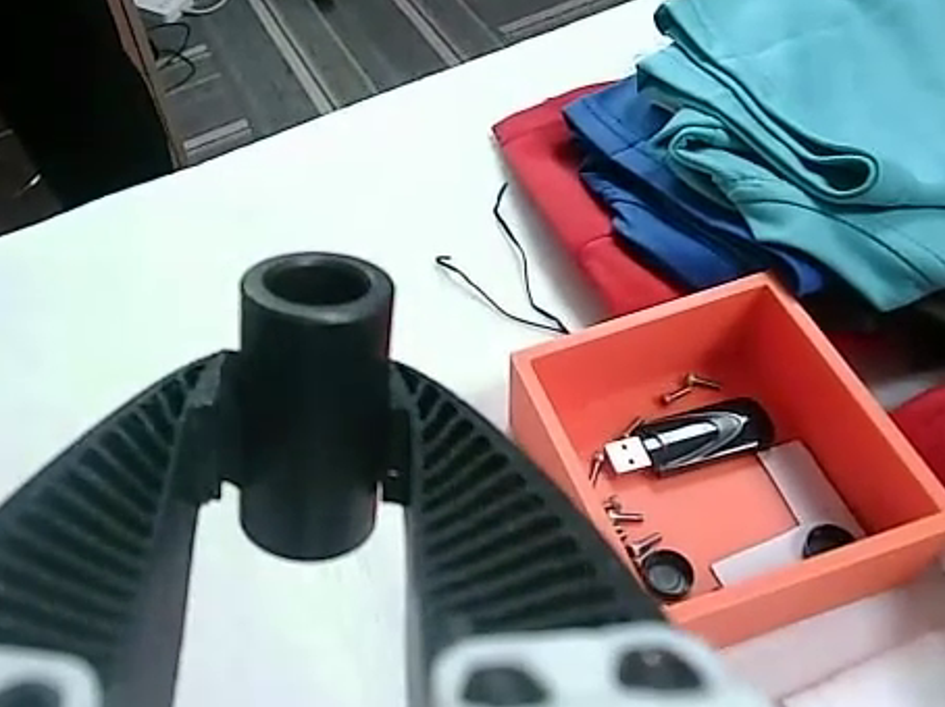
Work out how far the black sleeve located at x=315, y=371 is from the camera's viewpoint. About 4.7 in.
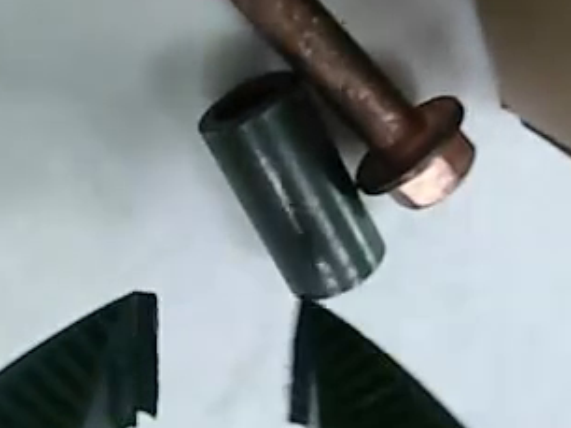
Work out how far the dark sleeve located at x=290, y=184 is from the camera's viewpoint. About 5.1 in.
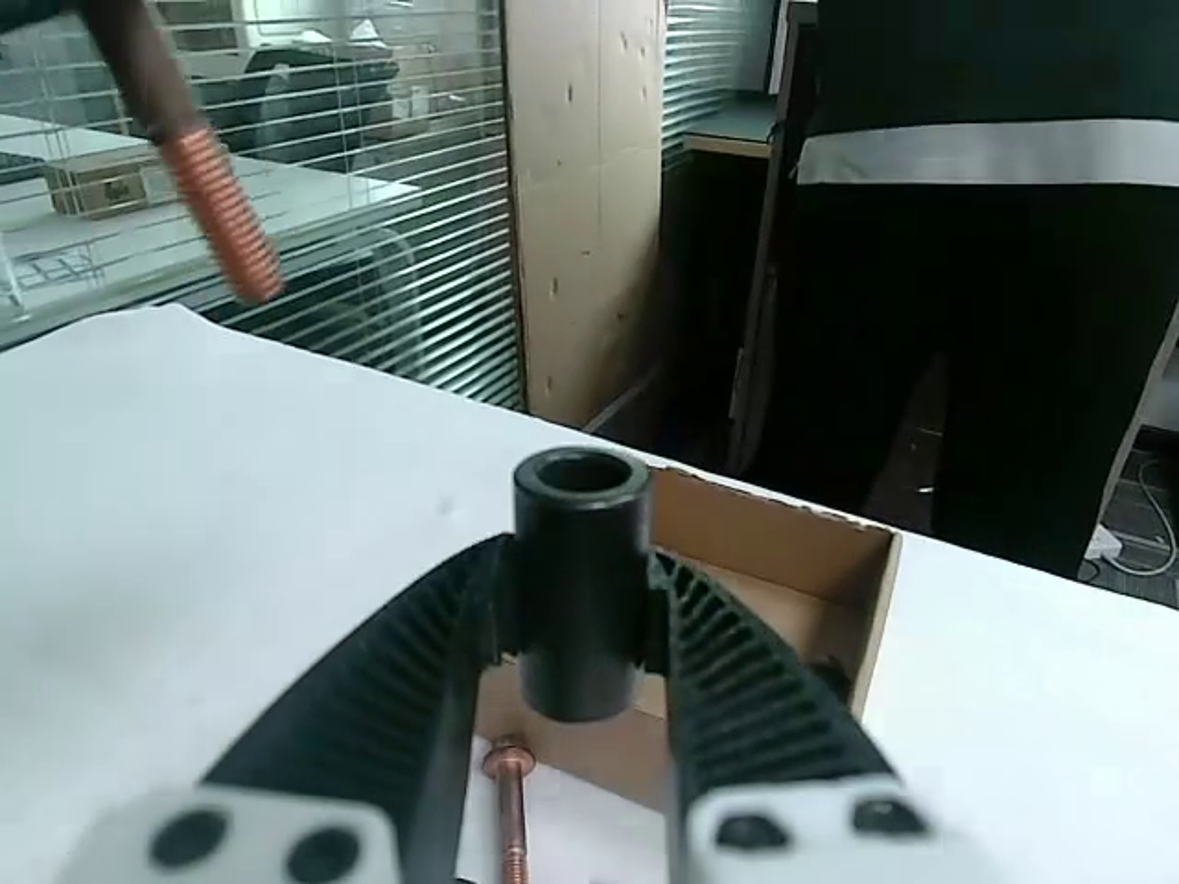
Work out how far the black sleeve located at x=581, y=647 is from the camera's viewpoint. About 5.2 in.
